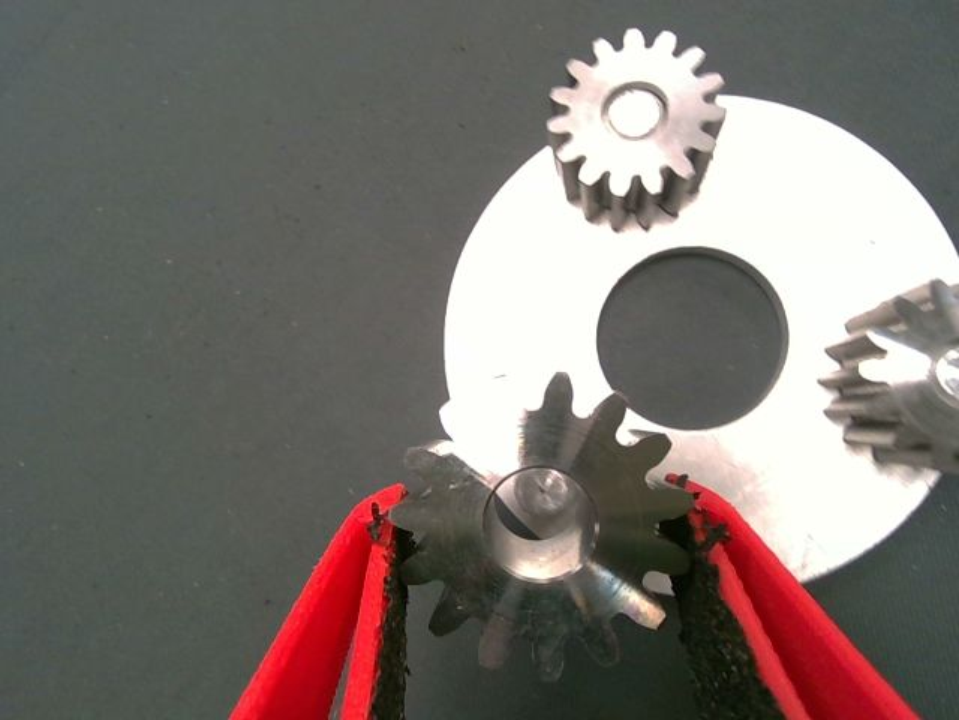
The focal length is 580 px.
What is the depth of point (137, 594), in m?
0.187
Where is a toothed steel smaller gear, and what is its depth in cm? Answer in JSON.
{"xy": [634, 126], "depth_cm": 14.3}
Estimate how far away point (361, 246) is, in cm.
18.8
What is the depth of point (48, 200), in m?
0.213
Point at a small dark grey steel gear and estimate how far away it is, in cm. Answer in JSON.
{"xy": [896, 381], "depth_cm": 12.7}
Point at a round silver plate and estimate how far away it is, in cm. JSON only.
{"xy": [800, 201], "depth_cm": 15.9}
